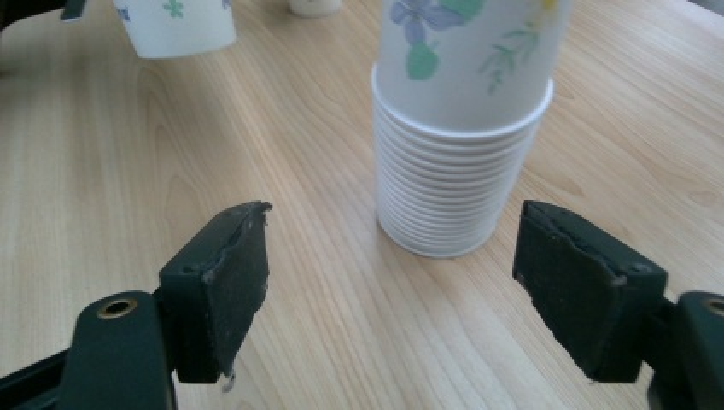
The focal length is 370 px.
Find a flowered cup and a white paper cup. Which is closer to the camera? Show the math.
Flowered cup: at (468, 50), depth ≈ 11.1 cm
White paper cup: at (175, 28), depth ≈ 17.4 cm
Compare the depths: 11.1 < 17.4
Answer: flowered cup
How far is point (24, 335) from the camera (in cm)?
19.9
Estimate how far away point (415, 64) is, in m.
0.12
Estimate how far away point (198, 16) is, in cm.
17.5
